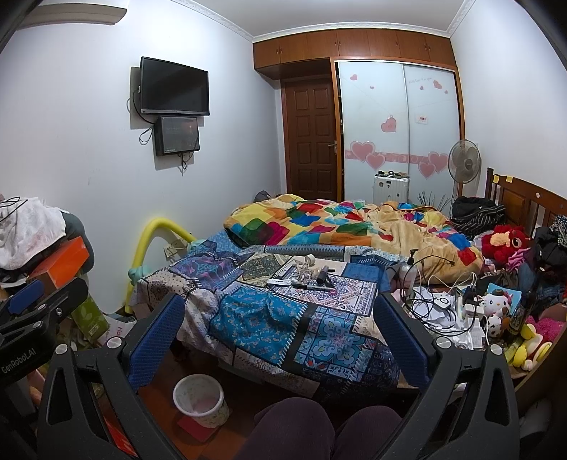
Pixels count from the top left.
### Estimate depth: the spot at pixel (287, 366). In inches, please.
19.0 inches

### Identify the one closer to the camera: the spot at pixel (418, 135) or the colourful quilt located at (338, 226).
the colourful quilt located at (338, 226)

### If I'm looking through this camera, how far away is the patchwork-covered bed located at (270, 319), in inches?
22.0 inches

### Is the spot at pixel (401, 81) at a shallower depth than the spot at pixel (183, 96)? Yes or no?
no

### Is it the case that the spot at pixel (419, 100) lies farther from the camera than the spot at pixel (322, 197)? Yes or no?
no

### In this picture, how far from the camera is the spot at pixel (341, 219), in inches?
45.2 inches

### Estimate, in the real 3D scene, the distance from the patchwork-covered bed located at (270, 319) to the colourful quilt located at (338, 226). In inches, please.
23.1 inches

